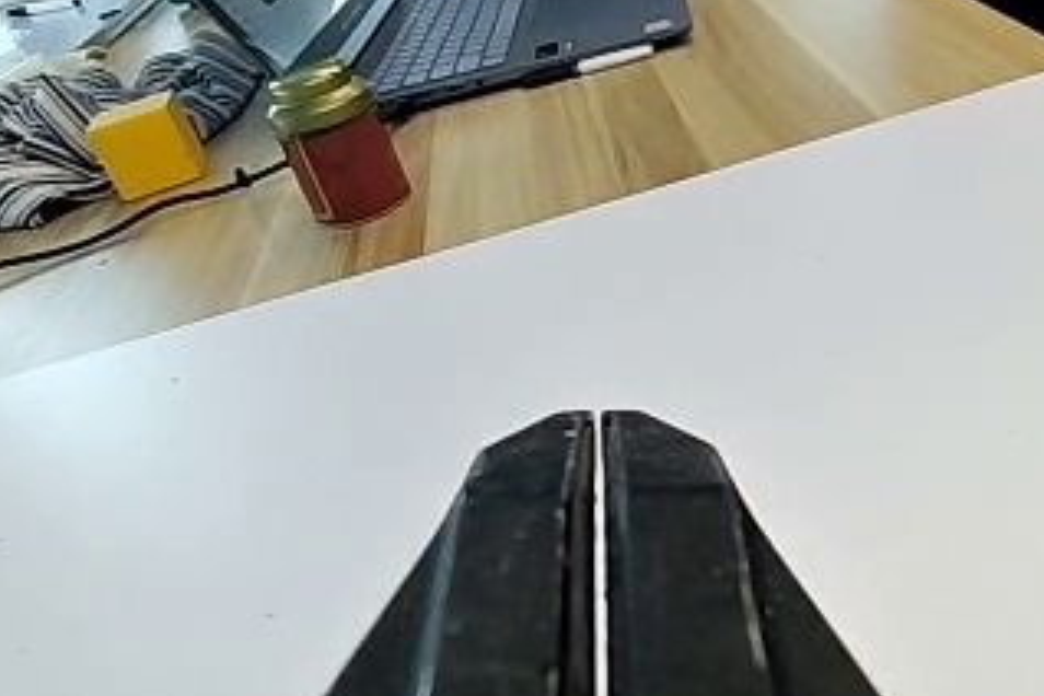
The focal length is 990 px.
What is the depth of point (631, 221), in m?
0.398
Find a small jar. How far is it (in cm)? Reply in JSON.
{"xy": [323, 113], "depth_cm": 48.3}
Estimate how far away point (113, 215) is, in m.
0.597
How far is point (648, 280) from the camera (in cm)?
35.7
